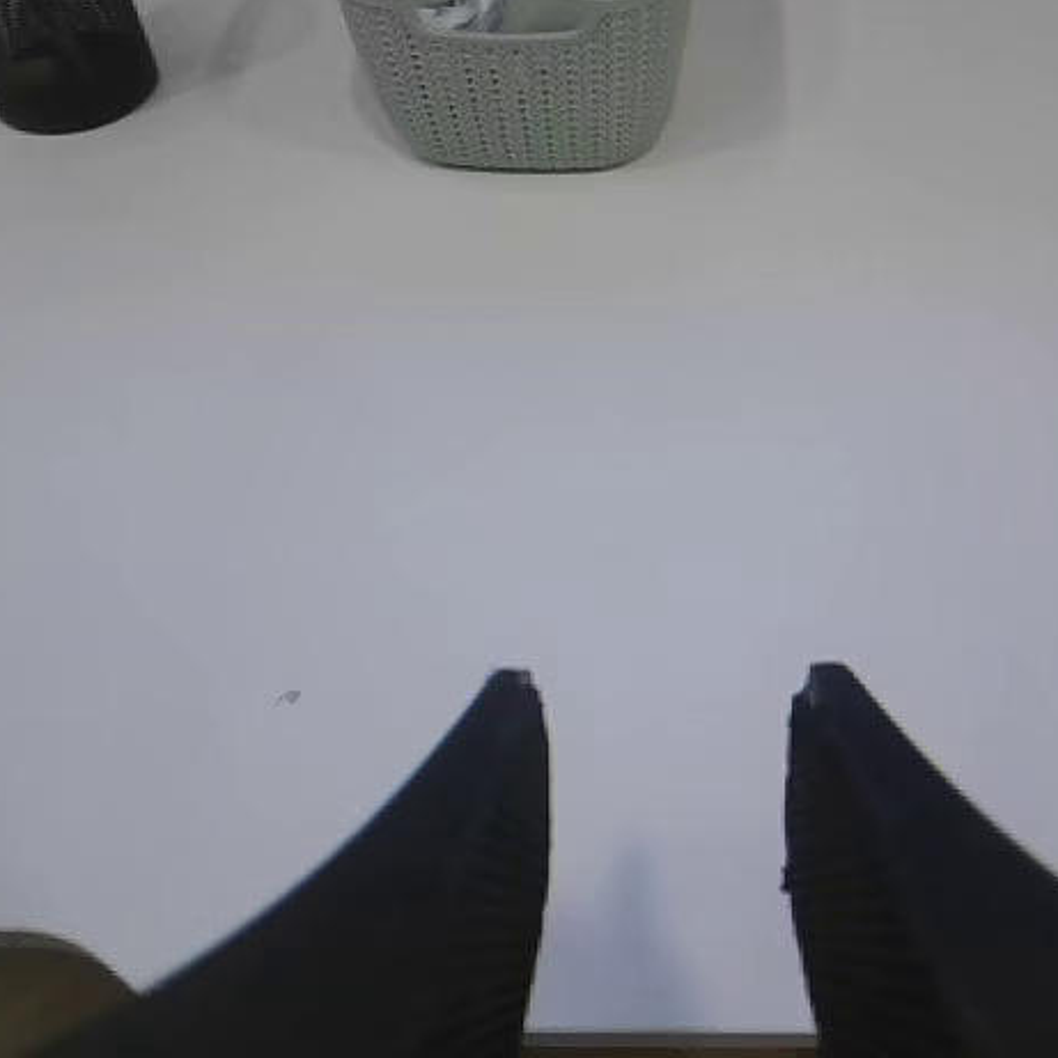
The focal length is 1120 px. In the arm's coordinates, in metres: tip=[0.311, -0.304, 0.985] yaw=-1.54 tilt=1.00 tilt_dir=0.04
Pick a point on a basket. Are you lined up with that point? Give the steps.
Basket: pixel (512, 74)
Going straight down, the gripper lands at: (651, 998)
Error right in the image ≈ -0.056 m
Error up in the image ≈ 0.350 m
Image right, in the arm's axes = (cos(yaw), sin(yaw)) = (cos(-1.54), sin(-1.54)) = (0.031, -1.000)
Image up, in the arm's axes = (-sin(yaw), cos(yaw)) = (1.000, 0.031)
Move = error right · image right + error up · image up = -0.056 · (0.031, -1.000) + 0.350 · (1.000, 0.031) = (0.348, 0.067) m
New position = tip + move = (0.311, -0.304) + (0.348, 0.067) = (0.659, -0.237) m
Distance to move = √(0.348² + 0.067²) = 0.354 m
Lined up (within 0.02 m)? 0.354 ≥ 0.02, so no
